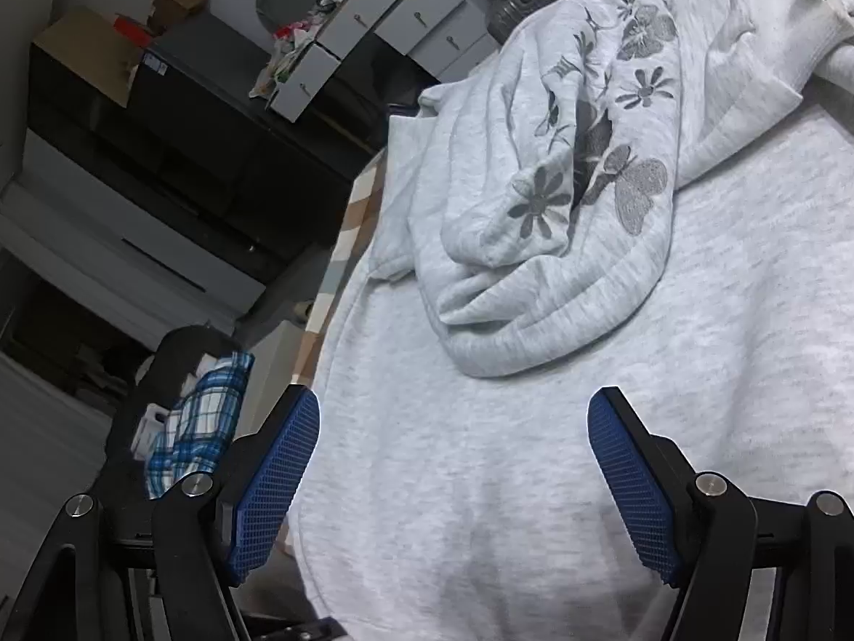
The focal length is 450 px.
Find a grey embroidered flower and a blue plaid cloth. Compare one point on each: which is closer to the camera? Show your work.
Grey embroidered flower: pixel (539, 206), depth ≈ 22.9 cm
Blue plaid cloth: pixel (195, 436), depth ≈ 44.6 cm
Comparison: 22.9 < 44.6
Answer: grey embroidered flower
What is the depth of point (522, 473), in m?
0.198
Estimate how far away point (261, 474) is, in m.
0.078
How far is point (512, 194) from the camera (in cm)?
22.9
